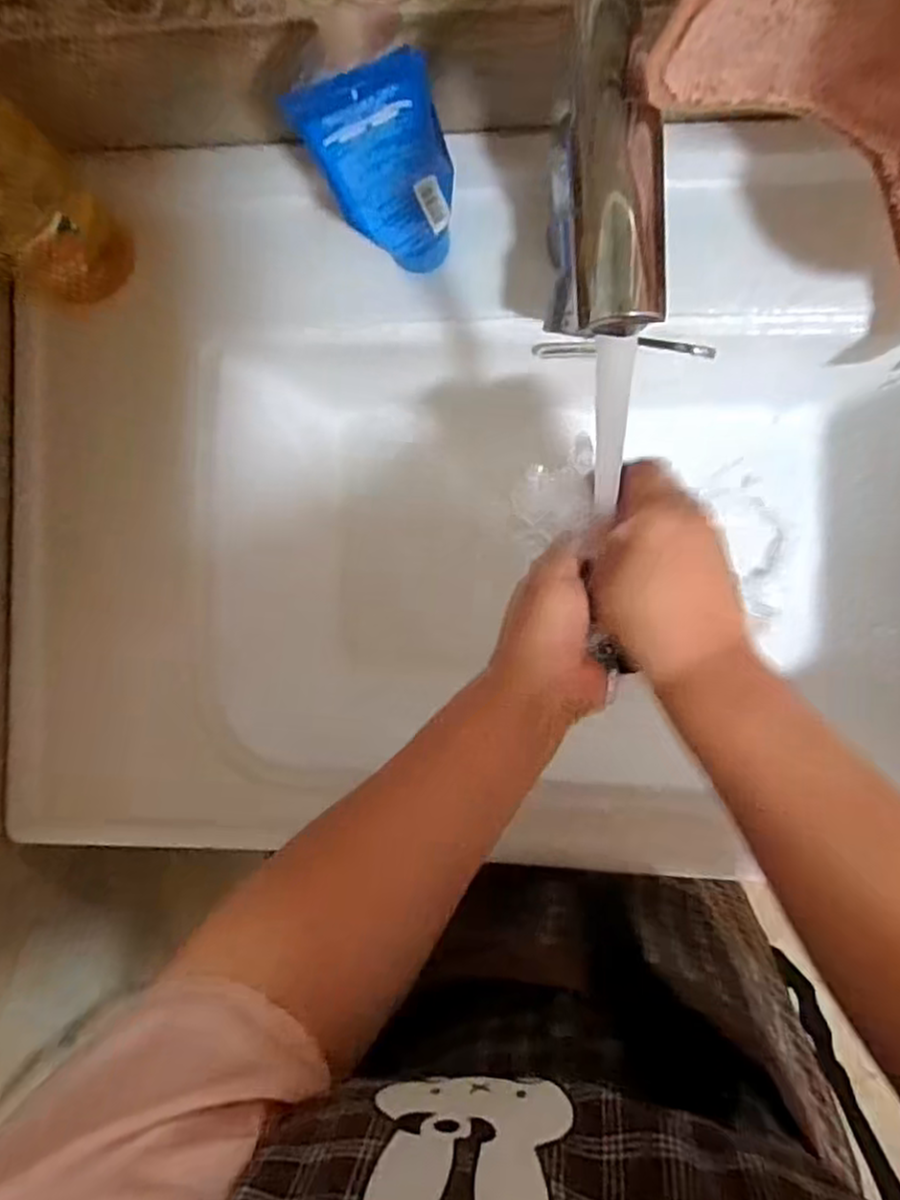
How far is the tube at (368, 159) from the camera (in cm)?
38.1
